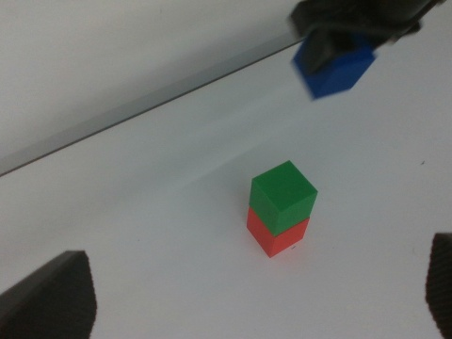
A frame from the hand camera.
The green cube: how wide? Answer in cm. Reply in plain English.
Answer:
Best guess: 6.7cm.
